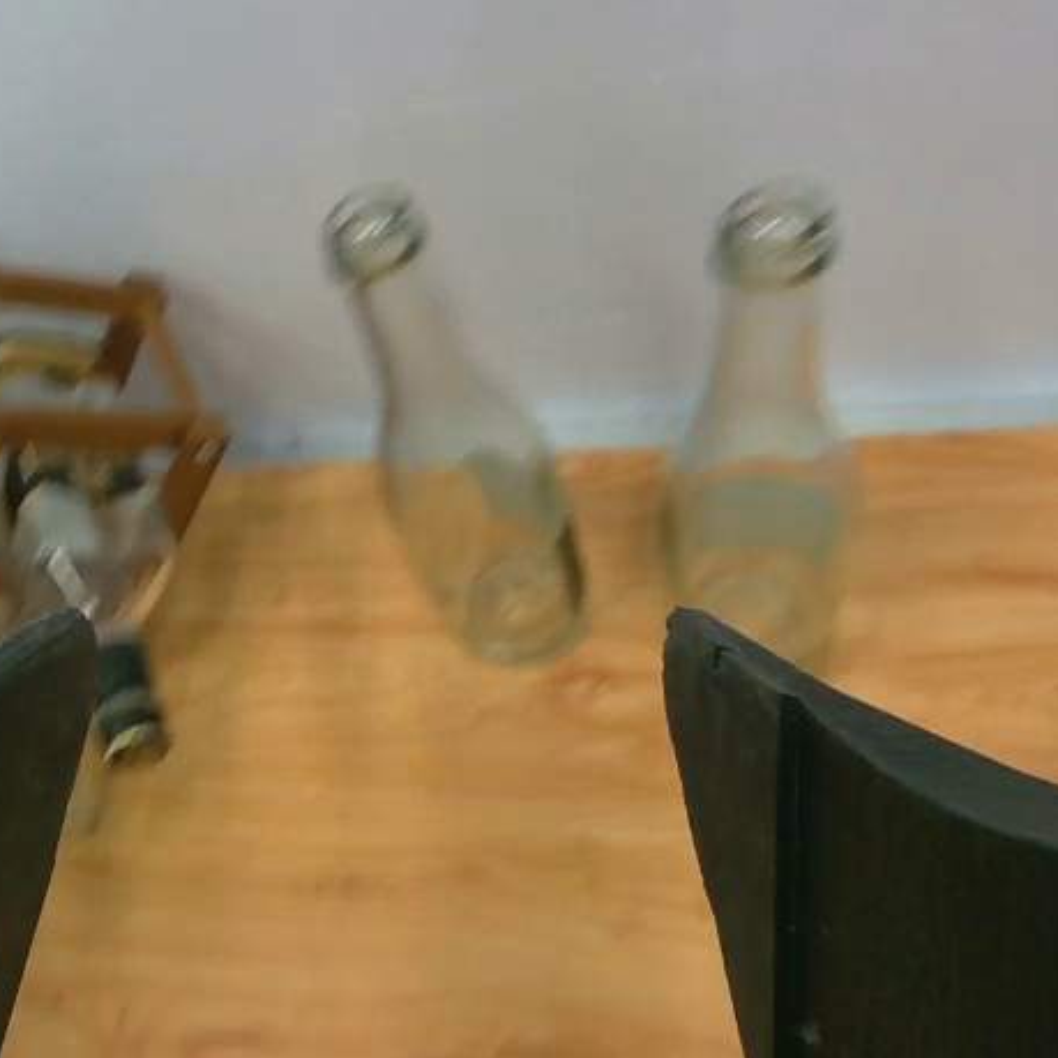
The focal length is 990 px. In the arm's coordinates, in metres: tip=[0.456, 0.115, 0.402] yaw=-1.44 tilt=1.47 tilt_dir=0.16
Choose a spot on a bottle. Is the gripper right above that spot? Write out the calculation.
Bottle: pixel (478, 503)
Going straight down, the gripper lands at: (611, 1003)
Gap right in the picture ≈ -0.023 m
Gap up in the picture ≈ 0.170 m
Picture right, in the arm's axes = (cos(yaw), sin(yaw)) = (cos(-1.44), sin(-1.44)) = (0.130, -0.991)
Picture up, in the arm's axes = (-sin(yaw), cos(yaw)) = (0.991, 0.130)
Move = gap right × picture right + gap up × picture up = -0.023 × (0.130, -0.991) + 0.170 × (0.991, 0.130) = (0.165, 0.045) m
Goal = tip + move = (0.456, 0.115) + (0.165, 0.045) = (0.621, 0.160) m
Distance to move = √(0.165² + 0.045²) = 0.171 m
Lined up (within 0.02 m)? 0.171 ≥ 0.02, so no
